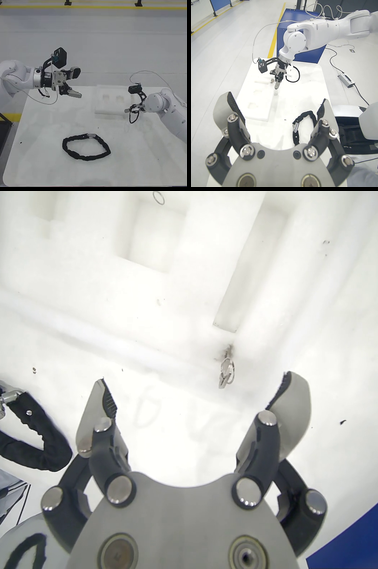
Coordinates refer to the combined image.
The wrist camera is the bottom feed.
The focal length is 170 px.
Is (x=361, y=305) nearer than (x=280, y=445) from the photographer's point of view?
No

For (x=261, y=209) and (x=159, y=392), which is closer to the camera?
(x=261, y=209)

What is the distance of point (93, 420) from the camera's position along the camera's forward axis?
9.4 centimetres

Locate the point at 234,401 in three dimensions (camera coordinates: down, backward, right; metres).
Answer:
(0.026, -0.208, 0.053)

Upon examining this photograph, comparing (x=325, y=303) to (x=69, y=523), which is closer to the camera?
(x=69, y=523)

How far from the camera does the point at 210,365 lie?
15.6 centimetres

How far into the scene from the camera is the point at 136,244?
0.428 ft

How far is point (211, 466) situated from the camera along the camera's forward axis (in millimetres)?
255

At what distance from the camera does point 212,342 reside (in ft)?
0.495

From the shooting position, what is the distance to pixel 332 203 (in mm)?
99

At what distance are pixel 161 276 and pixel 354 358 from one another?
0.208 m

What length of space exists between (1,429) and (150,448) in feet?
0.944

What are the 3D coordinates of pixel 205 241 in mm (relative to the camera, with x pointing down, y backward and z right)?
(-105, -123, 12)

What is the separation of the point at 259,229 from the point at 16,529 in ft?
2.397

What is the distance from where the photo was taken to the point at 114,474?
6.6cm

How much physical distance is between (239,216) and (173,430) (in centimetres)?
23.3

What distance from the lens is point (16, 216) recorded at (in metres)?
0.128
